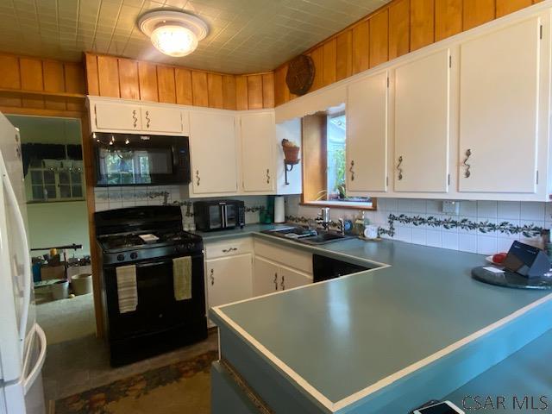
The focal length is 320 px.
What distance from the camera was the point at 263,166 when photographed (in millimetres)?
3260

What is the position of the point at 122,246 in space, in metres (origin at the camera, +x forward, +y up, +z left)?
(2.52, -0.31, 1.20)

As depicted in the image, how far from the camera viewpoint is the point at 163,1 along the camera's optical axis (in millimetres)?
1924

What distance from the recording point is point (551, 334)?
121 centimetres

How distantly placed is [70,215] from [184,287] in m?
1.50

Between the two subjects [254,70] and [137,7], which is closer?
[137,7]

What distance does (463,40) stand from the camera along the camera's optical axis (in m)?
1.66

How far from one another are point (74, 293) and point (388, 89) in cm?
367

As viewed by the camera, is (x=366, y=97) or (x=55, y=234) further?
(x=55, y=234)

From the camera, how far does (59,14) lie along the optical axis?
2.04m

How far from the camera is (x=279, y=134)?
127 inches

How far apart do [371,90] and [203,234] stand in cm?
189

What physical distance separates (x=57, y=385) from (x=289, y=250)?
6.23ft

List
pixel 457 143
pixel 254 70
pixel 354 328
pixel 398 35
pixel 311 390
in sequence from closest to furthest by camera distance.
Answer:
pixel 311 390 → pixel 354 328 → pixel 457 143 → pixel 398 35 → pixel 254 70

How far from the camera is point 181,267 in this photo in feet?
8.62

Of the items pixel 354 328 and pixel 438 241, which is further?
pixel 438 241

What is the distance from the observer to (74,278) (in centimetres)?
344

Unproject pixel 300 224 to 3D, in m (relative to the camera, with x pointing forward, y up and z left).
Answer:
(3.41, -0.19, -0.26)

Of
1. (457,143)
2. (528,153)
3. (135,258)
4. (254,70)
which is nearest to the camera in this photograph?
(528,153)

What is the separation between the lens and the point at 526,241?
1702 mm

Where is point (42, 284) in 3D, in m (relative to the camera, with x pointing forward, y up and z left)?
(3.46, -0.83, 2.49)

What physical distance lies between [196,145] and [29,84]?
140cm

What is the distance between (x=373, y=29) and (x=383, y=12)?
0.11m
